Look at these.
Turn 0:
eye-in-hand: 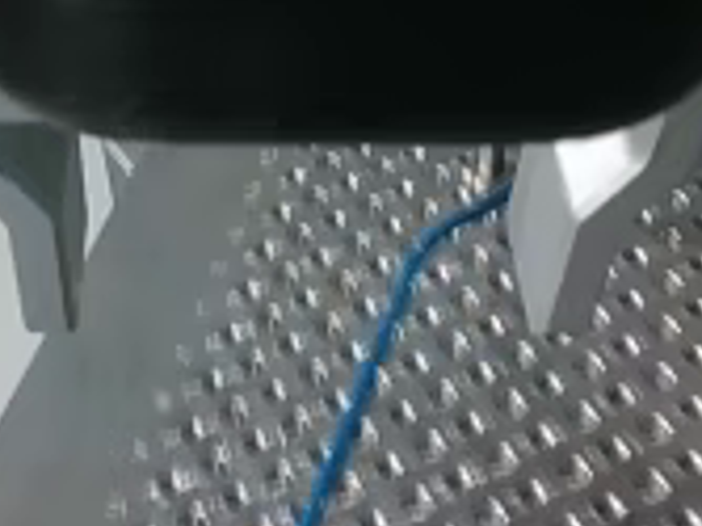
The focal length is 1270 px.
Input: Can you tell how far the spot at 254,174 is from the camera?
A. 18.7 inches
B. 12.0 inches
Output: A
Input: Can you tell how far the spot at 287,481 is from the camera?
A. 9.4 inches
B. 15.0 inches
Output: B
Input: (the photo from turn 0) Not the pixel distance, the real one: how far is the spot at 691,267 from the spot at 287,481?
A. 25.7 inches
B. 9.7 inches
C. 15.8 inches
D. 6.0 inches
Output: D
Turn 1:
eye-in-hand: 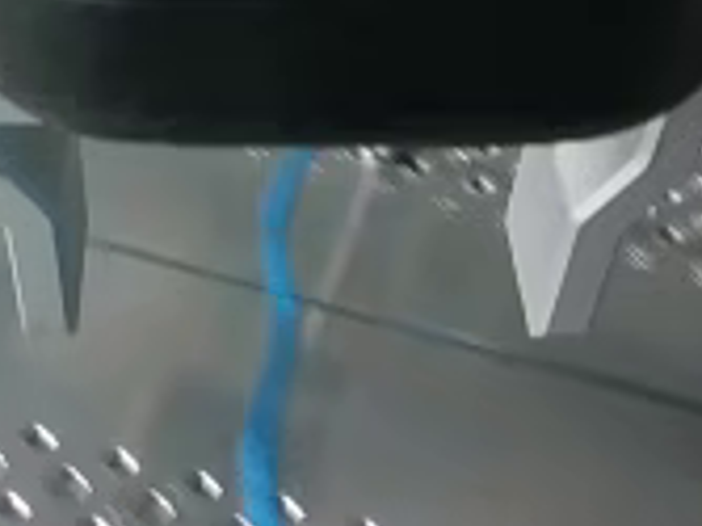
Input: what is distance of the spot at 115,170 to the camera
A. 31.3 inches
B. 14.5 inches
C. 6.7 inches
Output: B
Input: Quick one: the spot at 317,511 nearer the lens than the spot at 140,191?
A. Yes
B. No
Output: A
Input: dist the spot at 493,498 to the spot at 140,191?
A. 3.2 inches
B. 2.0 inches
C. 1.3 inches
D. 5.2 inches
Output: D
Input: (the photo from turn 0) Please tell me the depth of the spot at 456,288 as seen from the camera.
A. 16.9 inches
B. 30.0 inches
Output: A
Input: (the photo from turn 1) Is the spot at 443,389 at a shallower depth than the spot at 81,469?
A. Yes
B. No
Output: B
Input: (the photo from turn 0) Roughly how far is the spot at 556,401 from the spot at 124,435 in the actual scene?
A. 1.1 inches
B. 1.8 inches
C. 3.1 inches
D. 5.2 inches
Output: D
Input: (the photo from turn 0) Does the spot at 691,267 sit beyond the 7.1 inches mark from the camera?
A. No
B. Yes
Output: B
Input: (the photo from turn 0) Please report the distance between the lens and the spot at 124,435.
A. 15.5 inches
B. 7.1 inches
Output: A
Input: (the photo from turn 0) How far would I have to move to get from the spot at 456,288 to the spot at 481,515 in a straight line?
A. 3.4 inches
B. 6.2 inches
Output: A
